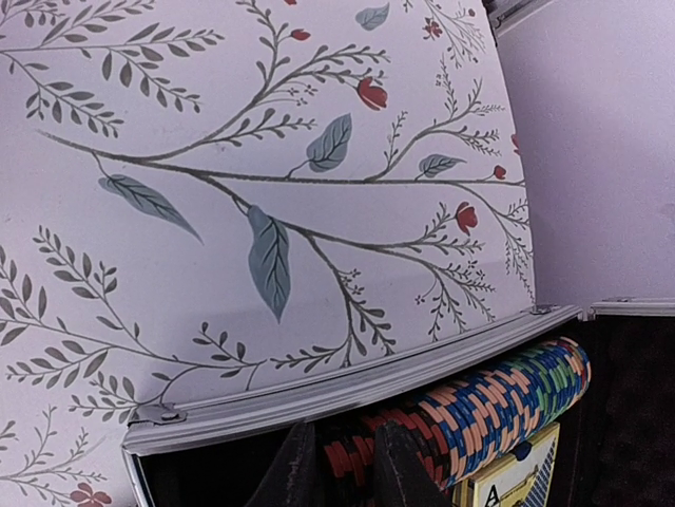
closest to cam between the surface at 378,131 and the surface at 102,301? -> surface at 102,301
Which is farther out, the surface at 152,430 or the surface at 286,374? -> surface at 286,374
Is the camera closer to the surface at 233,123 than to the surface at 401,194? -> Yep
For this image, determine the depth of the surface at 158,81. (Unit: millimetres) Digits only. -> 112
